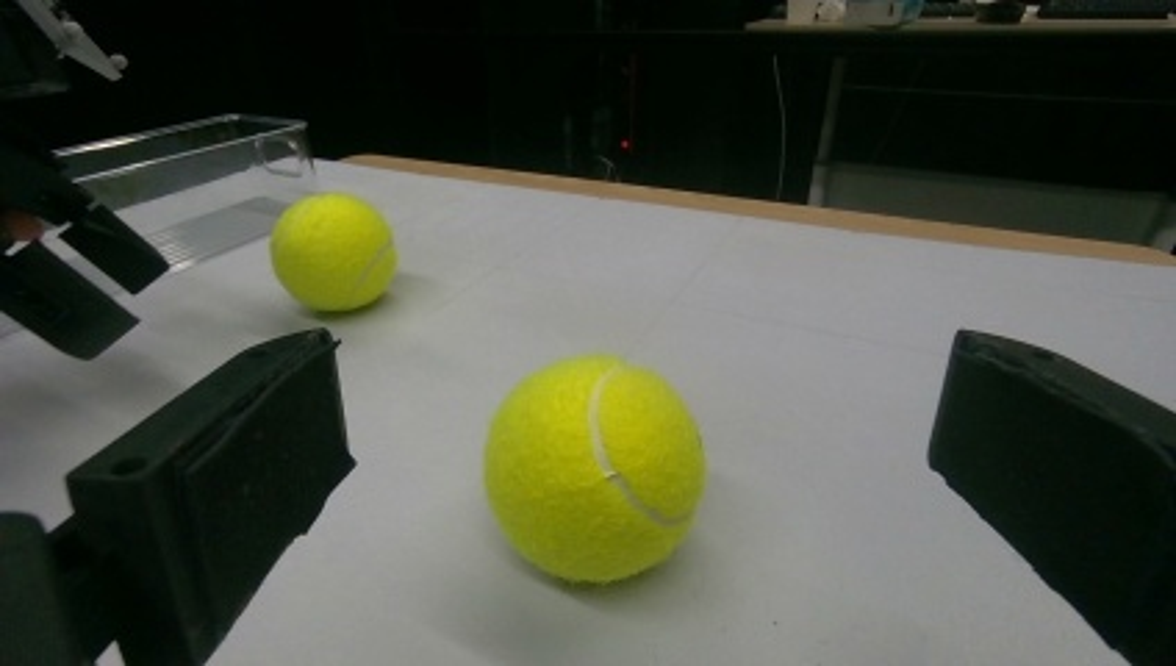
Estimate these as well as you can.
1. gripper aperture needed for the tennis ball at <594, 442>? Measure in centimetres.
6.0cm
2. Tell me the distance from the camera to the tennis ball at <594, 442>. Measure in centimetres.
15.5cm
